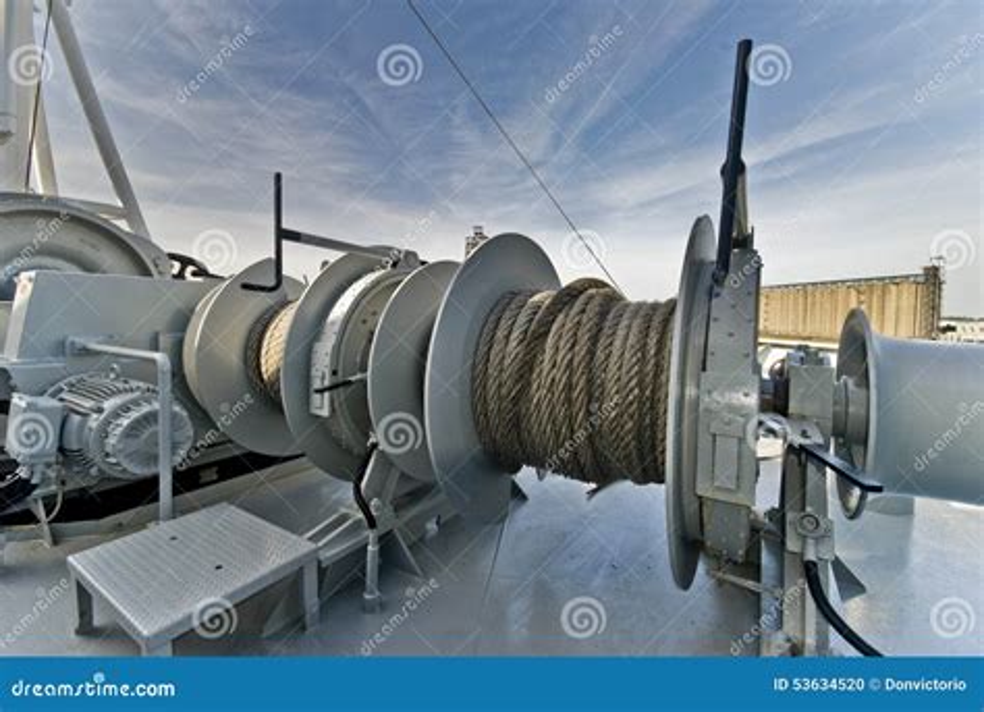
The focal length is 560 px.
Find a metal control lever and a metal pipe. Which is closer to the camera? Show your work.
Metal control lever: pixel (318, 243), depth ≈ 211.7 cm
Metal pipe: pixel (160, 418), depth ≈ 179.0 cm
Depths: 179.0 < 211.7
Answer: metal pipe
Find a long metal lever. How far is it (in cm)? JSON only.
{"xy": [733, 162], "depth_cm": 121.8}
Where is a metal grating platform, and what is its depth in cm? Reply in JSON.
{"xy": [189, 571], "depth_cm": 154.4}
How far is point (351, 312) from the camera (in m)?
2.00
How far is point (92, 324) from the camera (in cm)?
211.4
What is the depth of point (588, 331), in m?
1.62
